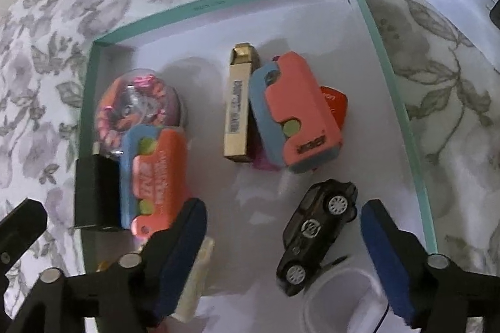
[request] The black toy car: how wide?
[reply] ~2.8 cm
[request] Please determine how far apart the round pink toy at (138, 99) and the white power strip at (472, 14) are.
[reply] ~26.4 cm
